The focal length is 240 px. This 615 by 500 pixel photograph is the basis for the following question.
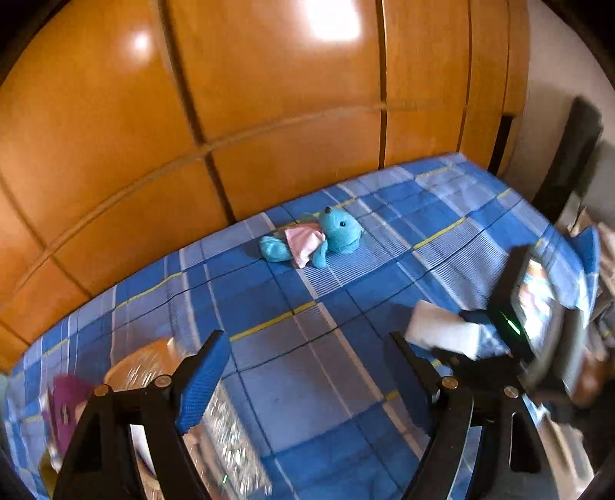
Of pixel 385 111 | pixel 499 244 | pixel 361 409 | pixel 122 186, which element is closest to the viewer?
pixel 361 409

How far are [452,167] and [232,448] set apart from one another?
28.91 inches

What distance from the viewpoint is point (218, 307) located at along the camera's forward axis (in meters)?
0.322

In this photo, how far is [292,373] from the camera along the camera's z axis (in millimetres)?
258

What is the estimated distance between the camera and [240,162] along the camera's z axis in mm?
382

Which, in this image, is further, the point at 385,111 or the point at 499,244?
the point at 385,111

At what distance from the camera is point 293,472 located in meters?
0.177

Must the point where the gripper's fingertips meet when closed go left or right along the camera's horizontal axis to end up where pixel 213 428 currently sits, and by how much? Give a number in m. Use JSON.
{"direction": "left", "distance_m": 0.077}

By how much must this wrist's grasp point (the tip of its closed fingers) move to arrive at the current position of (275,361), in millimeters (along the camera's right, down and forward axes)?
(-36, 77, 138)

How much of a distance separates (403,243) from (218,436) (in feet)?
1.198

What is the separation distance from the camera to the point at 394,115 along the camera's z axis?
442 millimetres

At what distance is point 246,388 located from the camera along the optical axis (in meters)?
0.246

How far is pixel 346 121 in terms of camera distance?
1.355ft

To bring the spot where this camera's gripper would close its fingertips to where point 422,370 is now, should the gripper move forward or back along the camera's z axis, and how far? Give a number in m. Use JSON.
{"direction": "back", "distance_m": 0.054}

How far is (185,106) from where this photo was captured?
26.3 centimetres

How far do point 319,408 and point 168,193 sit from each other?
402 millimetres

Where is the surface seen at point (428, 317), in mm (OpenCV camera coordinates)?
(154, 60, 264)

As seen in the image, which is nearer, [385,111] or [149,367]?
[149,367]

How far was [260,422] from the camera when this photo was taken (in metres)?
0.218

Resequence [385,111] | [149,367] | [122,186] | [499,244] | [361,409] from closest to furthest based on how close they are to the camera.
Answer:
[149,367], [361,409], [122,186], [499,244], [385,111]

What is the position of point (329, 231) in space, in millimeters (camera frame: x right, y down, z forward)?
(34, -53, 332)

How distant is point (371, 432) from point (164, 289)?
37.0cm

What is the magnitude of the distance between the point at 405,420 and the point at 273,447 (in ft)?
0.482

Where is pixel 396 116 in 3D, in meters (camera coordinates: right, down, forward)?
(0.216, -0.362, 0.448)

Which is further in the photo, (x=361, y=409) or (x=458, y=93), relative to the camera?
(x=458, y=93)

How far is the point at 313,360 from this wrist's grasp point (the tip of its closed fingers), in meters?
0.156

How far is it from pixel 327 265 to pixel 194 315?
21.2 centimetres
